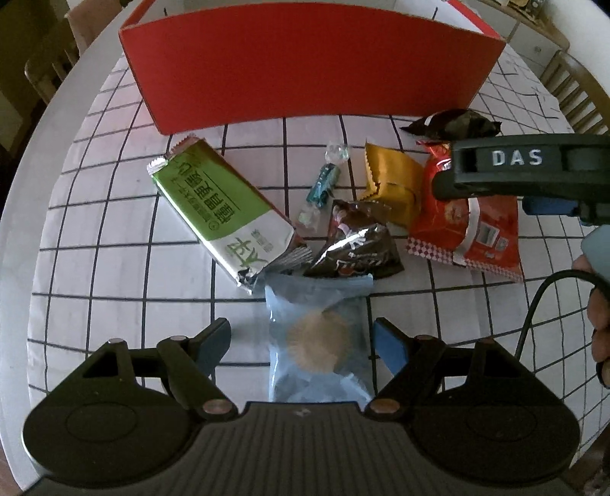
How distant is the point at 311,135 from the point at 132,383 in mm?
202

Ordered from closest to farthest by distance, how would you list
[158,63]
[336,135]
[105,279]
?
[158,63] → [105,279] → [336,135]

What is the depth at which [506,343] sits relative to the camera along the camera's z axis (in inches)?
6.43

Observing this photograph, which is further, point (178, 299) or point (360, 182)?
point (360, 182)

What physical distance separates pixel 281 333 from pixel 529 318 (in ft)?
0.636

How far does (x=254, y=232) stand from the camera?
15.8cm

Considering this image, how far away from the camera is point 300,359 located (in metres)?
0.141

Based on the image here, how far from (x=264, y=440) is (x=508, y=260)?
0.201 meters

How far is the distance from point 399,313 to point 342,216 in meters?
0.070

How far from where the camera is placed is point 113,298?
0.523 feet

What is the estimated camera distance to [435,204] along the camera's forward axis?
166mm

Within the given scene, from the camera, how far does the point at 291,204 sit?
188 mm

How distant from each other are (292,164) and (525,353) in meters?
0.233

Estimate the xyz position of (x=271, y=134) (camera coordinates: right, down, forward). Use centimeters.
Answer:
(-2.4, -9.3, 20.7)

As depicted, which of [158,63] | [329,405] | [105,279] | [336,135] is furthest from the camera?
[336,135]

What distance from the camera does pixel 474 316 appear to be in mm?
169

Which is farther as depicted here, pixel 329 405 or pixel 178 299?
pixel 178 299

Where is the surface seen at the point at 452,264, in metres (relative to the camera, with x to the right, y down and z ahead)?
(0.106, 0.007, 0.181)

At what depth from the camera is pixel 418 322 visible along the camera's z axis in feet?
0.546

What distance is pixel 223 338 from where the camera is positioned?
0.427ft

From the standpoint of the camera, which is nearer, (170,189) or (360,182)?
(170,189)

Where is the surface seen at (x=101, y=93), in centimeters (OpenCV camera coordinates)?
(-22.5, -18.1, 22.4)

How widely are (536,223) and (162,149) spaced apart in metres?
0.335
